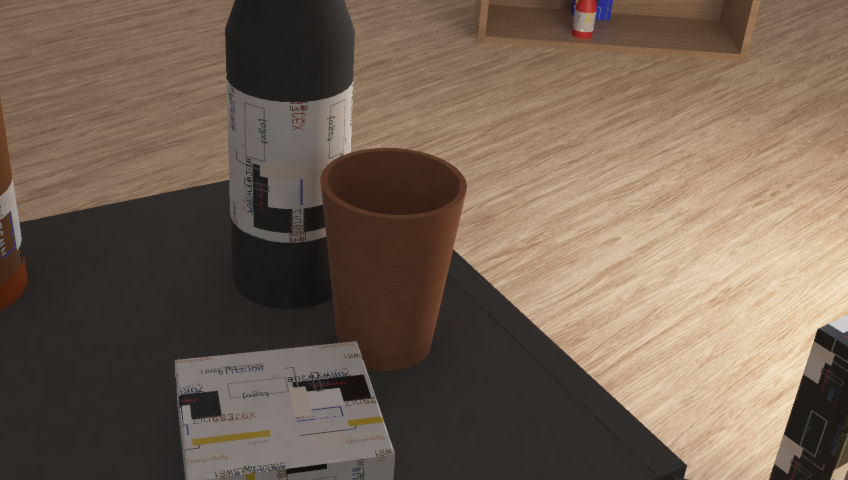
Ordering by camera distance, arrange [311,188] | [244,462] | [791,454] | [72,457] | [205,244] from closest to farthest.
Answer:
1. [244,462]
2. [72,457]
3. [311,188]
4. [205,244]
5. [791,454]

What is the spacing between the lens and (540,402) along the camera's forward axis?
1.641ft

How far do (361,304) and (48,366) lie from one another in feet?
0.486

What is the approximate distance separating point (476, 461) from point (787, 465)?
634 mm

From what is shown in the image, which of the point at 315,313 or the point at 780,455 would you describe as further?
the point at 780,455

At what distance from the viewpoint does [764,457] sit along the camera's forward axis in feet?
3.973

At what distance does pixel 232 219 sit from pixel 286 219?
3.6 cm

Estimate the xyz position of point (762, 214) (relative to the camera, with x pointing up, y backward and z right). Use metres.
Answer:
(0.040, -1.690, 0.530)

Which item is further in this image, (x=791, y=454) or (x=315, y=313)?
(x=791, y=454)

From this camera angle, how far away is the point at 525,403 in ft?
1.637

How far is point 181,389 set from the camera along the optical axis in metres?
0.448

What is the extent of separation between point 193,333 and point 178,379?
74mm

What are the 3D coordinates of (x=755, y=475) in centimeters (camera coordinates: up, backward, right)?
(-25.9, -118.5, 36.4)

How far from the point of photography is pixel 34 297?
0.543 metres

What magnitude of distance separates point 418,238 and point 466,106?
1.515m

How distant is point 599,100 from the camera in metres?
2.023

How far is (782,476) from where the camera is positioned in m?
1.011

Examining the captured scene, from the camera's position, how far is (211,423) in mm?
432

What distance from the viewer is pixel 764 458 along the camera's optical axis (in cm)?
120.9

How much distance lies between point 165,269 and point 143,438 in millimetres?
131

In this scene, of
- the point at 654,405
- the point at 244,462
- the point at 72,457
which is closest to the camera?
the point at 244,462

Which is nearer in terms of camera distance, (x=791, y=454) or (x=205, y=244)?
(x=205, y=244)

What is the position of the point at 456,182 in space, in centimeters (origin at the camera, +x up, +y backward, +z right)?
(2.6, -49.3, 1.5)
